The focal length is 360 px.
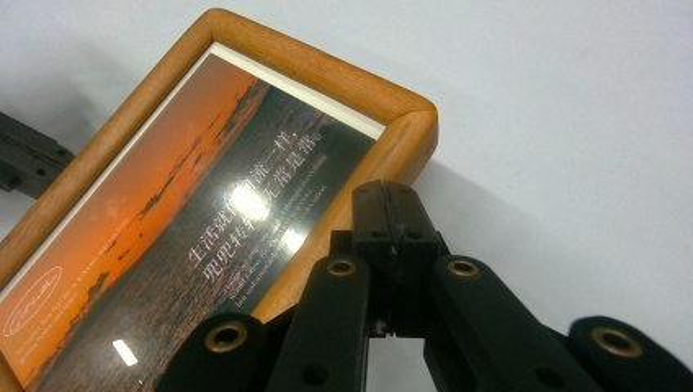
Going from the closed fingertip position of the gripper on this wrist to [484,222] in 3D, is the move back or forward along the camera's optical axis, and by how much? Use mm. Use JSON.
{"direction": "forward", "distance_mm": 44}

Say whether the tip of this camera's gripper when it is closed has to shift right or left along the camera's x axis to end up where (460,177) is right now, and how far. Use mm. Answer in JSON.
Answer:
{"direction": "right", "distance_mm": 46}

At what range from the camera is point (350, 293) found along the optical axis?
0.064 metres

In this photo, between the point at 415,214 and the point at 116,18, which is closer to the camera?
the point at 415,214

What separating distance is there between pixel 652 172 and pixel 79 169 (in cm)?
24.9

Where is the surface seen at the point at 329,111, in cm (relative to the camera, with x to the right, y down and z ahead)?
(-0.6, -3.0, 12.8)

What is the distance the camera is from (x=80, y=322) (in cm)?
12.3

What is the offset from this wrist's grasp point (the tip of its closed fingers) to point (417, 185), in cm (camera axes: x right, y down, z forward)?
(2.5, -1.1, 5.7)

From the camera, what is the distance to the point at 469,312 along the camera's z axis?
0.058m

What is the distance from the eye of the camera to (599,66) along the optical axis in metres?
0.201

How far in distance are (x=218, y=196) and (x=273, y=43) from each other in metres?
0.064

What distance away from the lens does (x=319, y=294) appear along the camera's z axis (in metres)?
0.064

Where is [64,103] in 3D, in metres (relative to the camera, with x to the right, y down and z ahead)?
(-0.183, -0.060, 0.229)

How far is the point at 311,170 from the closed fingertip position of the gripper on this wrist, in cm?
2.8

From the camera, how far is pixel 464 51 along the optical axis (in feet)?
0.716

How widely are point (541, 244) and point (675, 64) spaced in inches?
5.69

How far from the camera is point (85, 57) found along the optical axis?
0.255m

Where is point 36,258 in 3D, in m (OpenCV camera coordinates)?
(-0.121, 0.025, 0.138)

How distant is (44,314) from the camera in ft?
0.418

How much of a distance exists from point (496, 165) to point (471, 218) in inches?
1.28

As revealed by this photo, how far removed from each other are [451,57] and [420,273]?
0.179m

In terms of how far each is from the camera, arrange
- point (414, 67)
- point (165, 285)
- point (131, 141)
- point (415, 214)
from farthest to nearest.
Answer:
1. point (414, 67)
2. point (131, 141)
3. point (165, 285)
4. point (415, 214)

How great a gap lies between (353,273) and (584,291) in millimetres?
115

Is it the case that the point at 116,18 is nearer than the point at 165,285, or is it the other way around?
the point at 165,285

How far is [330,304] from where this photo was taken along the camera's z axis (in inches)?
2.39

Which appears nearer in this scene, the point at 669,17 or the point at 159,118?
the point at 159,118

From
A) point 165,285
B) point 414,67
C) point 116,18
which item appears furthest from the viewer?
point 116,18
